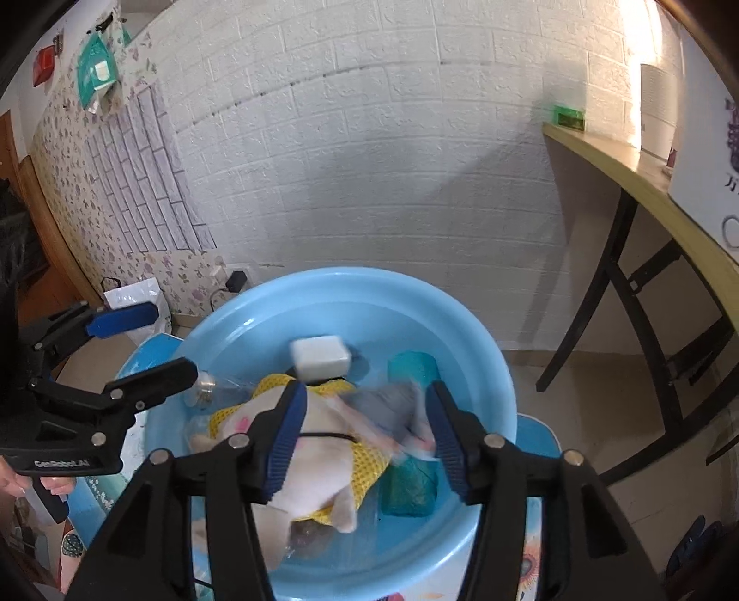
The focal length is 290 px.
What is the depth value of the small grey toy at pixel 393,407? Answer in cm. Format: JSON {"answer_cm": 14.9}
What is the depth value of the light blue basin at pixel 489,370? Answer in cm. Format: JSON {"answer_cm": 16.1}
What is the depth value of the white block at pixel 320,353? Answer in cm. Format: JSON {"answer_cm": 24.0}
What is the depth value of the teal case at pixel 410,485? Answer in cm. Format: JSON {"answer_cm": 13.8}
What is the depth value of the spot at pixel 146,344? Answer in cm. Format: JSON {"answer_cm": 36.4}
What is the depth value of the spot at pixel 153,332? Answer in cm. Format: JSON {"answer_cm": 104.8}
